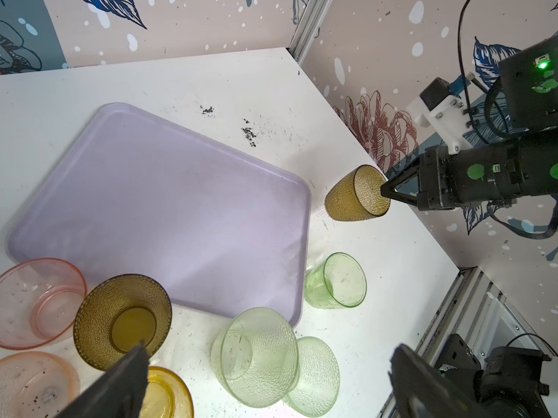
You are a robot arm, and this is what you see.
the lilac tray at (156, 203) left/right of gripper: left
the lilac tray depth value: 14.7 inches
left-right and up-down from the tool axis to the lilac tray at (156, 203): left by 6.5 inches, then down by 2.6 inches
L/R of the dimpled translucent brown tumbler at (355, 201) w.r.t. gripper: right
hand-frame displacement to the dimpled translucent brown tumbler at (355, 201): right by 4.8 inches, then down by 2.0 inches, then forward by 9.9 inches
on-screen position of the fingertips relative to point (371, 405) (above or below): above
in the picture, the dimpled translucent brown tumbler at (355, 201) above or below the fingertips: above
